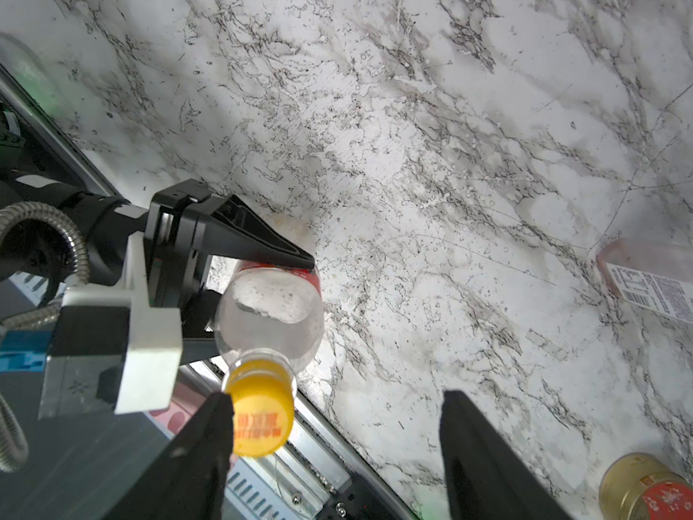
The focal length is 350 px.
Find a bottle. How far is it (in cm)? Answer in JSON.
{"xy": [273, 299], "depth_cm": 20.4}
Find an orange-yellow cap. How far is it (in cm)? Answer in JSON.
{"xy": [259, 383], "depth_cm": 14.1}
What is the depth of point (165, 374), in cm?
14.7
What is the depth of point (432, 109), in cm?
37.7
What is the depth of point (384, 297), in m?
0.384
